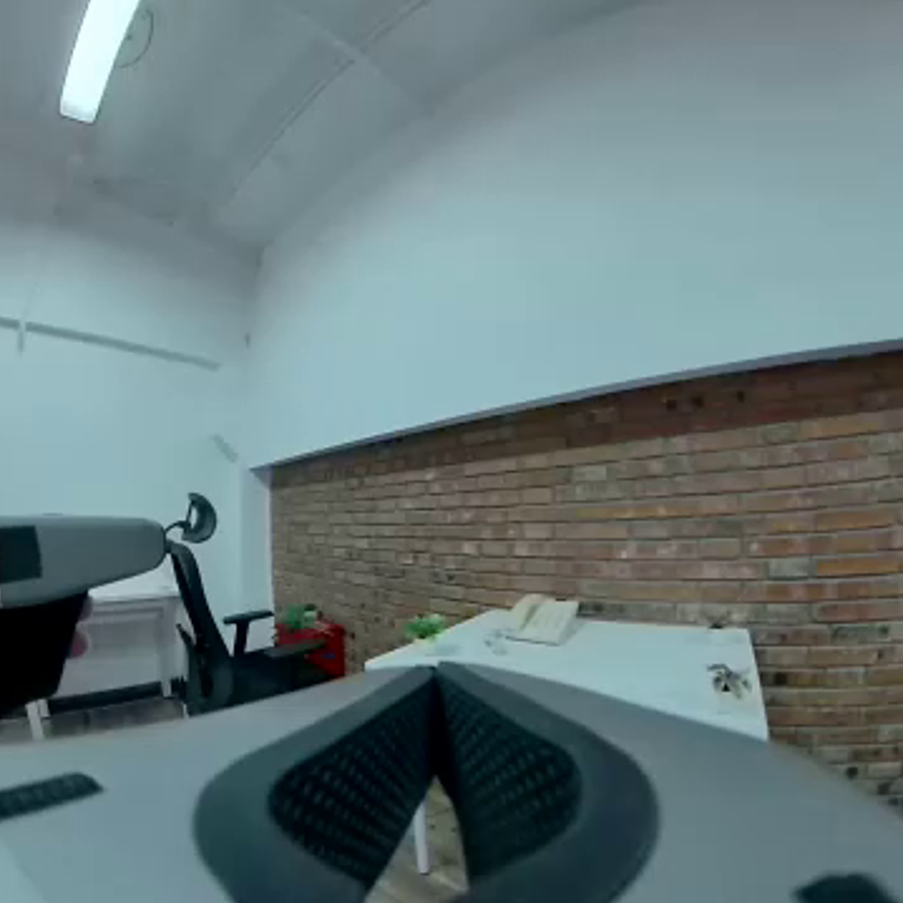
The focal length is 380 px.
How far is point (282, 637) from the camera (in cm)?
183.7
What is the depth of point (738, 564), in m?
0.825
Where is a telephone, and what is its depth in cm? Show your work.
Pixel: (539, 620)
Edge pixels: (512, 613), (571, 625)
Span in the image = √((571 − 512)² + (625 − 613)²) = 60 px
True span ≈ 16.3 cm
Distance = focal length × true span / span in the image = 380 × 16.3 / 60 = 103.2 cm
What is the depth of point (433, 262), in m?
1.374
